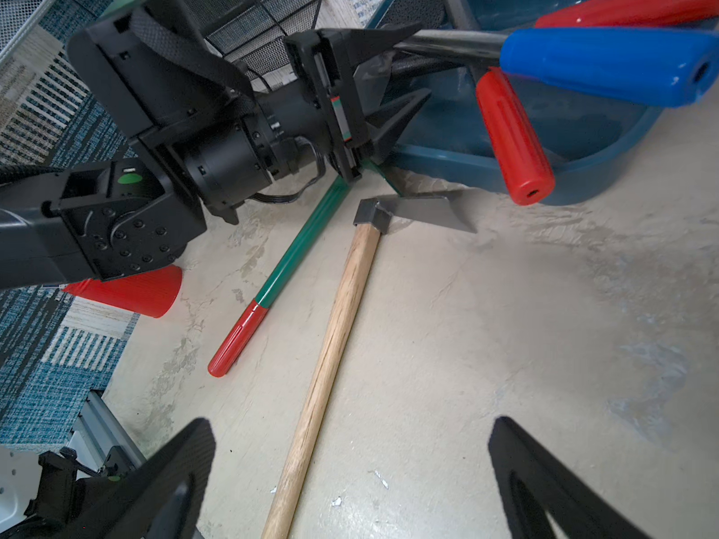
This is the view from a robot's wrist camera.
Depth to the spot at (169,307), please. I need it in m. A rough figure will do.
0.59
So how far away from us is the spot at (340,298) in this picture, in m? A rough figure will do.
0.34
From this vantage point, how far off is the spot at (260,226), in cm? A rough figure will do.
52
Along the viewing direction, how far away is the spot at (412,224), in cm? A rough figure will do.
35
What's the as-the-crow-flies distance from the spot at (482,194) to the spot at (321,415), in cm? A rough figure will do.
27
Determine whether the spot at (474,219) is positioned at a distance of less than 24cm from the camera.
No
